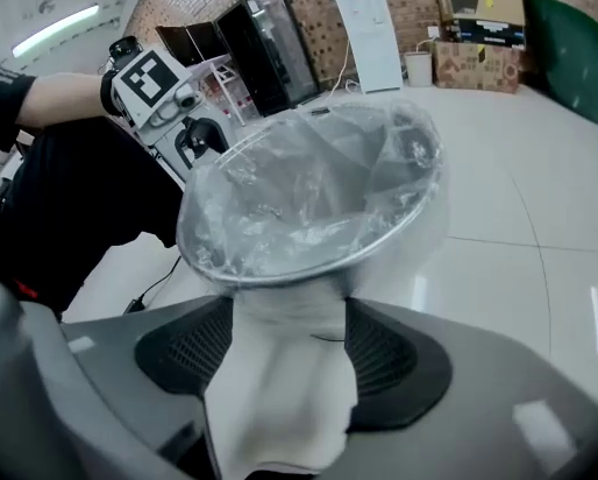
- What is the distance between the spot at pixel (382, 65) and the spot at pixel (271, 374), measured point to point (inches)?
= 62.5
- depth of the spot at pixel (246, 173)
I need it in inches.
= 9.4
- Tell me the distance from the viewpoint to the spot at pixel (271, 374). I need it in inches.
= 12.3
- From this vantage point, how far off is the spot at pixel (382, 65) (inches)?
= 30.1
